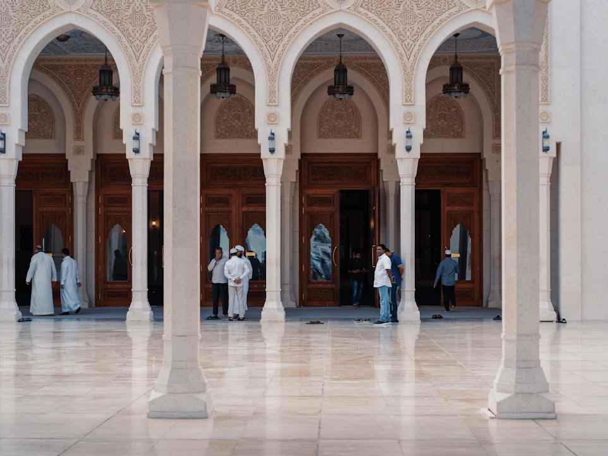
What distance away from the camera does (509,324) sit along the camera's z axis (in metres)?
5.20

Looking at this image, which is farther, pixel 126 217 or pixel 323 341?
pixel 126 217

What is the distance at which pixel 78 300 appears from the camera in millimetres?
13908

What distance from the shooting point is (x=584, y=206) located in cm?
1210

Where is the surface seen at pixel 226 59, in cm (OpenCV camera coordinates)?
(-139, -303, 1491)

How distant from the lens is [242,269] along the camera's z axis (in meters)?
12.6

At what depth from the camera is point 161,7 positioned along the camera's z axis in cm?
520

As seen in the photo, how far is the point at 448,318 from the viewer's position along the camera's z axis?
12.8m

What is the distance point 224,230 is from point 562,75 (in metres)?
6.53

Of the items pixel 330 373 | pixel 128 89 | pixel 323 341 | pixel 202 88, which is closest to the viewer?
pixel 330 373

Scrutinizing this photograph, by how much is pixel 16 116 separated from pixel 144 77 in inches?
76.3

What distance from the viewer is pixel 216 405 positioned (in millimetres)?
5634

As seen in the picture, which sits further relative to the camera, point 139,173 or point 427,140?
point 427,140

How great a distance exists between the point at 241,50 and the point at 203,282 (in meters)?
4.24

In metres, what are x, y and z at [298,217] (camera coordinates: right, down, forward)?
(-0.10, -0.19, 15.20)

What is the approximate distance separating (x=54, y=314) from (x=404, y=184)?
247 inches

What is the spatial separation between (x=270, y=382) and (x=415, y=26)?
7.00 metres

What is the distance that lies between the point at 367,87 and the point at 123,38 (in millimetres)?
4659

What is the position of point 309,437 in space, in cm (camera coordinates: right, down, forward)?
(3, 116, 459)

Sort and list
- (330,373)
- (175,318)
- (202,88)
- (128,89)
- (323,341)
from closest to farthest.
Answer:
(175,318)
(330,373)
(323,341)
(128,89)
(202,88)

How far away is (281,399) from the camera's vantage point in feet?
19.2

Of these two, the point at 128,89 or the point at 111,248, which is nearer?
the point at 128,89

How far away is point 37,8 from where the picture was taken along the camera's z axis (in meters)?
12.1
